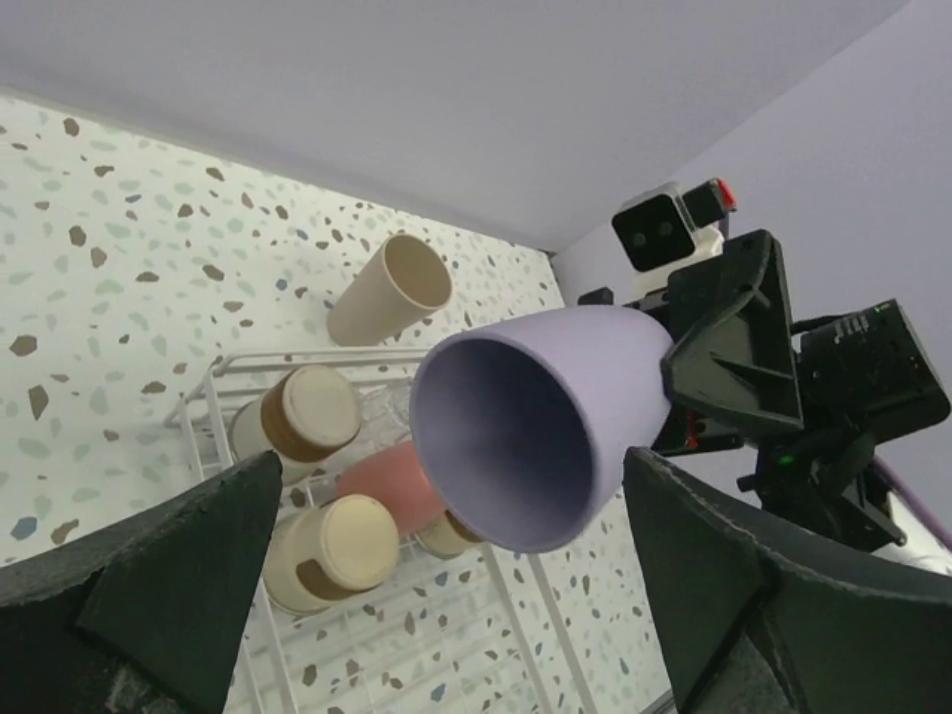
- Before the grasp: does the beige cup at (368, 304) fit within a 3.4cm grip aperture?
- Nope
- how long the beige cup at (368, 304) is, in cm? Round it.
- 14cm or so.
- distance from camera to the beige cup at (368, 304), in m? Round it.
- Its depth is about 0.58m.
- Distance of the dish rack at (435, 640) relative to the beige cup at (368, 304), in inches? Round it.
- My estimate is 13in.
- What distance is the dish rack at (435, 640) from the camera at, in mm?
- 558mm, roughly.
